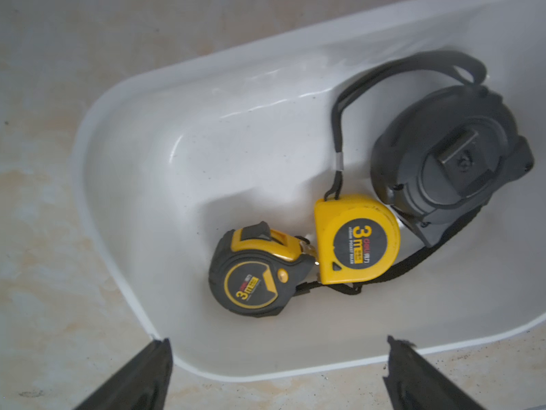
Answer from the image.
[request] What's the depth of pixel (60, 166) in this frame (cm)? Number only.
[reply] 15.0
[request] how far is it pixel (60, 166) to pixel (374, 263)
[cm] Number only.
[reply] 21.2
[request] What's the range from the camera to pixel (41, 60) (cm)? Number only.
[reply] 13.0
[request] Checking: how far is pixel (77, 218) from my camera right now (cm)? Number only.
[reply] 16.4
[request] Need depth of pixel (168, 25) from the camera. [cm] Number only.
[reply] 12.6
